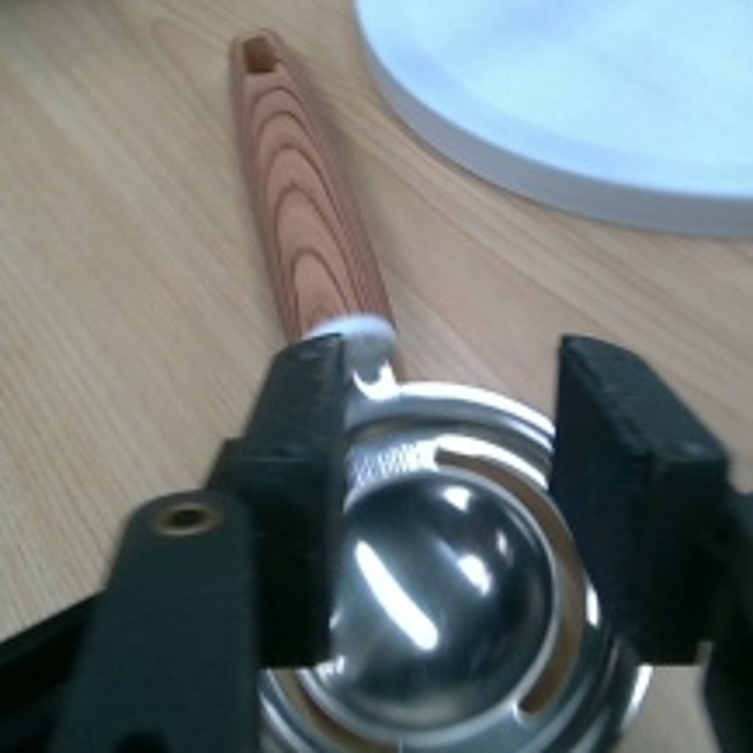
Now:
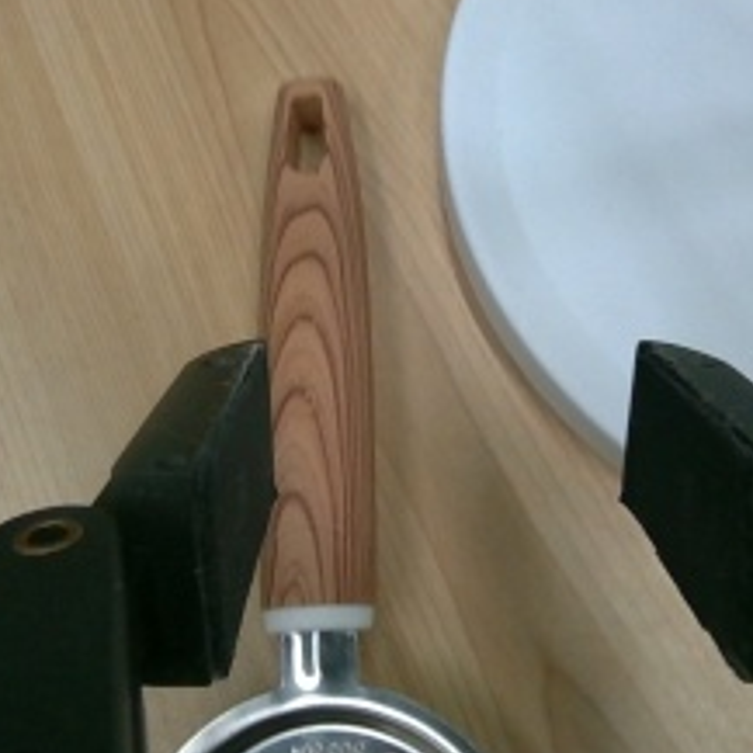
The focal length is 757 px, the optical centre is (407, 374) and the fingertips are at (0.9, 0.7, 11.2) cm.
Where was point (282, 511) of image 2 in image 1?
[296, 264]
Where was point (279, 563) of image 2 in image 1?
[302, 299]
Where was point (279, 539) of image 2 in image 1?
[298, 284]
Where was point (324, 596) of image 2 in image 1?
[349, 311]
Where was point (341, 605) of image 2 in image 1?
[365, 317]
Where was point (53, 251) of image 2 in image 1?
[58, 205]
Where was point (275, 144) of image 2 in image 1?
[235, 74]
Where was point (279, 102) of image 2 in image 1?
[232, 49]
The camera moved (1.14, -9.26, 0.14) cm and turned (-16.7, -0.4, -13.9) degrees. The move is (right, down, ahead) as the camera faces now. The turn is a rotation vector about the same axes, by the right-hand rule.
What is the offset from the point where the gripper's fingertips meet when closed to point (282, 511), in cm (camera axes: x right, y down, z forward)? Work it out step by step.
In image 1: (296, 264)
Lens distortion: small
Corrected for the turn = (296, 264) rotated by (16.7, 0.4, 13.9) degrees = (352, -2)
Parallax in y = -2 − 511 = -513 px
Pixels from centre = -2 − 374 = -376 px
Depth = (focal length × move down − pixels from centre × move ahead) ÷ parallax = (757 × (-9.26) − (-376) × 0.14) ÷ (-513) = (-7009.82 − (-52.64)) ÷ (-513) = -6957.18 ÷ (-513) = 13.6 cm
Right of the camera = (x − centre x) × depth ÷ focal length = (282 − 407) × 13.6 ÷ 757 = -2.2 cm
Down from the camera = (y − centre y) × depth ÷ focal length = (511 − 374) × 13.6 ÷ 757 = 2.5 cm
From the fingertips = (right, down, depth) − fingertips = (-2.2, 2.5, 13.6) − (0.9, 0.7, 11.2) = (-3.1, 1.8, 2.4) cm
Would the fingertips close on that exact spot? no
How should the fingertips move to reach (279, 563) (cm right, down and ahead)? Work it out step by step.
In image 1: (302, 299)
Lens distortion: small
Corrected for the turn = (302, 299) rotated by (16.7, 0.4, 13.9) degrees = (350, 40)
Parallax in y = 40 − 563 = -523 px
Pixels from centre = 40 − 374 = -334 px
Depth = (focal length × move down − pixels from centre × move ahead) ÷ parallax = (757 × (-9.26) − (-334) × 0.14) ÷ (-523) = (-7009.82 − (-46.76)) ÷ (-523) = -6963.06 ÷ (-523) = 13.3 cm
Right of the camera = (x − centre x) × depth ÷ focal length = (279 − 407) × 13.3 ÷ 757 = -2.2 cm
Down from the camera = (y − centre y) × depth ÷ focal length = (563 − 374) × 13.3 ÷ 757 = 3.3 cm
From the fingertips = (right, down, depth) − fingertips = (-2.2, 3.3, 13.3) − (0.9, 0.7, 11.2) = (-3.1, 2.6, 2.1) cm
Would the fingertips close on that exact spot? no
